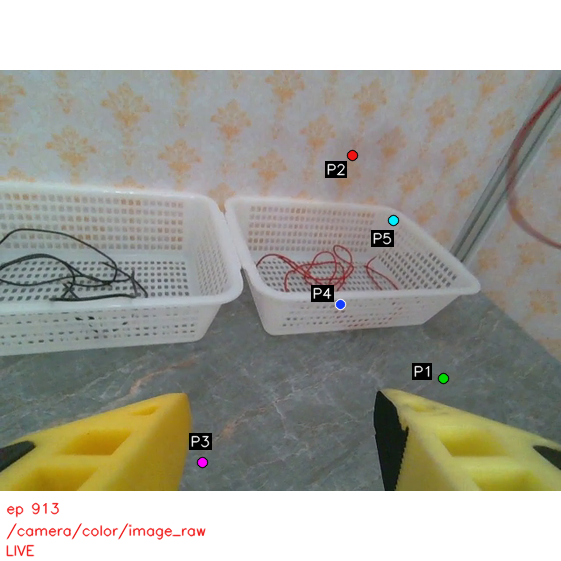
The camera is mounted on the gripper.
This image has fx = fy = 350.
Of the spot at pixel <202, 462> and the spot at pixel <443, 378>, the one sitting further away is the spot at pixel <443, 378>.
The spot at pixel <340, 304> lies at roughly 0.436 meters from the camera.
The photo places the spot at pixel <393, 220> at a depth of 0.658 meters.
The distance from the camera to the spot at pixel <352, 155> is 0.595 meters.
